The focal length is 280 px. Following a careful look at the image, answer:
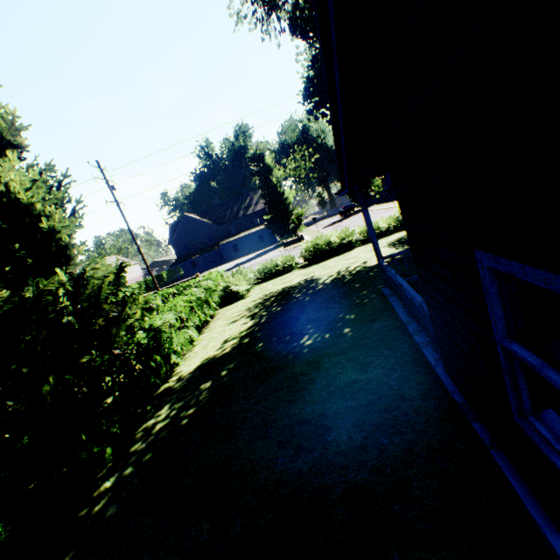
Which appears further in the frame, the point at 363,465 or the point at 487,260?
the point at 363,465

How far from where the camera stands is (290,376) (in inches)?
258

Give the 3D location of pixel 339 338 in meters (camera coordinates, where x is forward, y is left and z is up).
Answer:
(7.50, -1.58, -1.56)

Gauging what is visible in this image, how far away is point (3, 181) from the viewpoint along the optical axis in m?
7.63

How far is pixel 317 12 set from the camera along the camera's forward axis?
6.55 feet

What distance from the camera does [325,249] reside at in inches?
739

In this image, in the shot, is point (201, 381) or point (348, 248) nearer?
point (201, 381)

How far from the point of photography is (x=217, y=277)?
59.2ft

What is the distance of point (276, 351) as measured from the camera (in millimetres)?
8133

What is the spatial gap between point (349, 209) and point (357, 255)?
4013 centimetres

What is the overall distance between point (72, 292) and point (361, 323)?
27.5 ft

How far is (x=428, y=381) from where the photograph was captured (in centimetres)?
480

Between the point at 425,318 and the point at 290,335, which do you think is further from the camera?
the point at 290,335

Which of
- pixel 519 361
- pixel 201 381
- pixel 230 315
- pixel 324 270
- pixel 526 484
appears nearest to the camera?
pixel 519 361

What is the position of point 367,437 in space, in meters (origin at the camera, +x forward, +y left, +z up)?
(4.17, -1.31, -2.35)

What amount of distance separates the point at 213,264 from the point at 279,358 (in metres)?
51.0

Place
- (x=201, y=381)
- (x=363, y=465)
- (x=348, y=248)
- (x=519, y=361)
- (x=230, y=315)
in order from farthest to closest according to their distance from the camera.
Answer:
(x=348, y=248) → (x=230, y=315) → (x=201, y=381) → (x=363, y=465) → (x=519, y=361)

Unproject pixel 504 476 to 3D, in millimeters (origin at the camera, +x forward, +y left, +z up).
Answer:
(2959, -2372, -2076)

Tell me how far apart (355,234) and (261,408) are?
16.0m

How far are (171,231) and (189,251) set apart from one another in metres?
6.60

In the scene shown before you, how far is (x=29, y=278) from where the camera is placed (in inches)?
248

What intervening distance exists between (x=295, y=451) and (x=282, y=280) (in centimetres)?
1338

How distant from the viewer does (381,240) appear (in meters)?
18.1
